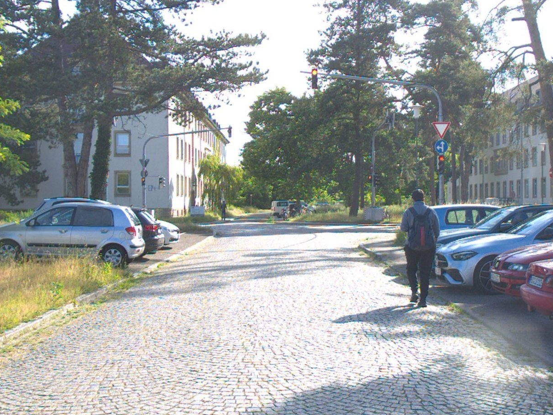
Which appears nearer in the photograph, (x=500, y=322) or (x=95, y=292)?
(x=500, y=322)

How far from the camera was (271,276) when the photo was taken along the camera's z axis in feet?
50.6

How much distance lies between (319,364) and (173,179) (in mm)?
63235

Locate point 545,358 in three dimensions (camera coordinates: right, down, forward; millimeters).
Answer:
(2832, 1518, 7674)

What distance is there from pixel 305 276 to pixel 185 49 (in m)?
26.1

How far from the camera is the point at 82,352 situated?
7.85 metres

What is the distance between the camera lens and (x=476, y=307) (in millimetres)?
11191

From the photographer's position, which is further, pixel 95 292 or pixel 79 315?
pixel 95 292

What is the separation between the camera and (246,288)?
13.1 metres

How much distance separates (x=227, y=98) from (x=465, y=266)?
25962 millimetres

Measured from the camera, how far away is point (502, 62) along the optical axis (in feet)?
116

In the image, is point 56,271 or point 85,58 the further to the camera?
point 85,58

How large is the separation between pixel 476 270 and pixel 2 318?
780cm

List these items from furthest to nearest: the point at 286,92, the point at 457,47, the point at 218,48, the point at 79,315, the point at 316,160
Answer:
the point at 286,92
the point at 316,160
the point at 457,47
the point at 218,48
the point at 79,315

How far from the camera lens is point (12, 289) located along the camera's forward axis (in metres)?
11.9

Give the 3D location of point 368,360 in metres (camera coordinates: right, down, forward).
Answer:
(0.91, 1.44, 7.26)

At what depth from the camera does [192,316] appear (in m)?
9.98

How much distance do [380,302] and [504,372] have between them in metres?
4.57

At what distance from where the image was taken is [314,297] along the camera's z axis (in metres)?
11.9

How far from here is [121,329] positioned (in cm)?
931

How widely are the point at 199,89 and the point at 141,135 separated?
32.4 metres

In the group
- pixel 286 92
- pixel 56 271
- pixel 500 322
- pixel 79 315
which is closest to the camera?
pixel 500 322

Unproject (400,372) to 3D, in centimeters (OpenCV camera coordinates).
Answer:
(114, 145, 676)
